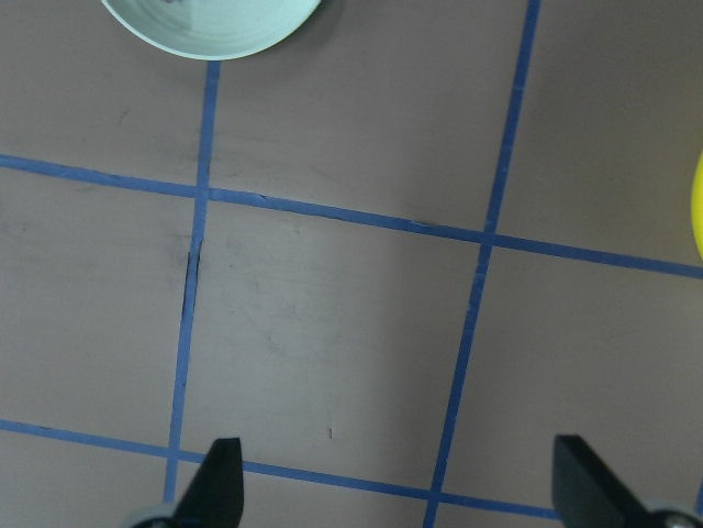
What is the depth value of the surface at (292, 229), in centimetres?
40 centimeters.

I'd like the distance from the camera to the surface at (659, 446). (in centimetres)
42 centimeters.

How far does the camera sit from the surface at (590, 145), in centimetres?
39 centimeters.

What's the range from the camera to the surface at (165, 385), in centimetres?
42 centimeters.

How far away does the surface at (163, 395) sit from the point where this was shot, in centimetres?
42 centimeters.

